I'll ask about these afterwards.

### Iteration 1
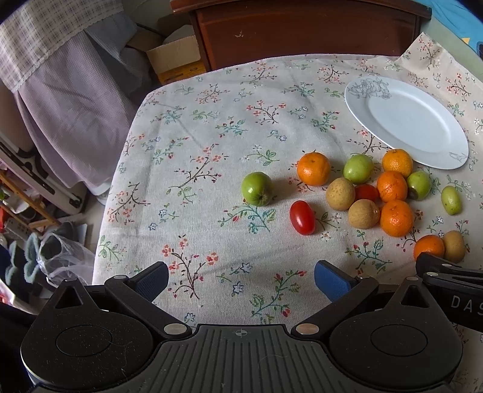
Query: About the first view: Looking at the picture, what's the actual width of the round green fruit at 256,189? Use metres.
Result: The true width of the round green fruit at 256,189 is 0.027 m.

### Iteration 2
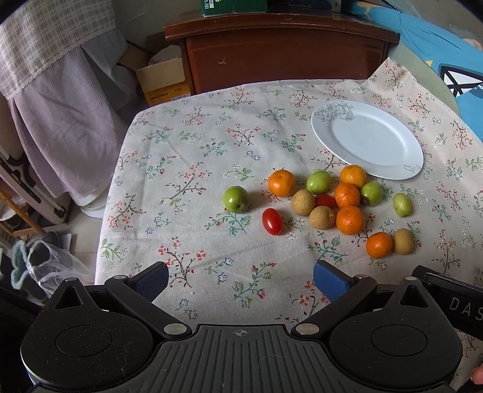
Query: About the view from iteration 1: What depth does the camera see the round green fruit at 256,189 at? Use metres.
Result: Seen from the camera, the round green fruit at 256,189 lies at a depth of 0.188 m.
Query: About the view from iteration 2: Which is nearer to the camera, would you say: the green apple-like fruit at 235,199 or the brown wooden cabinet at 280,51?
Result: Between the green apple-like fruit at 235,199 and the brown wooden cabinet at 280,51, the one that comes first in depth is the green apple-like fruit.
